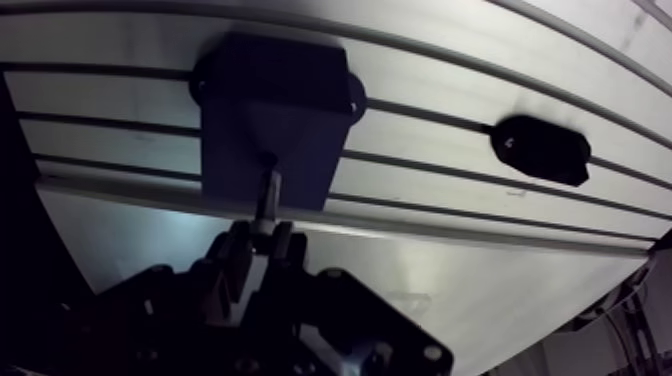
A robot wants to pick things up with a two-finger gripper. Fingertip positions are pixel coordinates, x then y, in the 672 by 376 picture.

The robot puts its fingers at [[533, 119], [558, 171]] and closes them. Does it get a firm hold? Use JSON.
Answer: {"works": false, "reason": "slips"}

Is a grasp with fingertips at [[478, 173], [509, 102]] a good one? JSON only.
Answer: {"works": false, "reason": "slips"}

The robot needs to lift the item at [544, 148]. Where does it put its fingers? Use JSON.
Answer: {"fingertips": [[517, 178], [595, 121]]}

